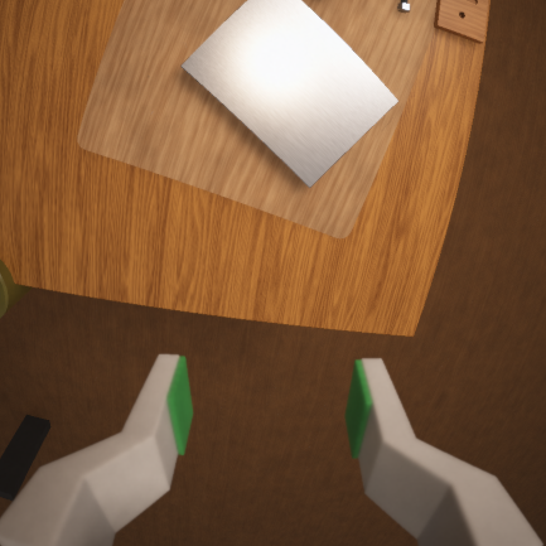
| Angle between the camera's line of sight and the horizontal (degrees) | 68 |
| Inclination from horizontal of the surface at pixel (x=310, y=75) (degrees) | 0 |
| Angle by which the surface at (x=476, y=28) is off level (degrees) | 0 |
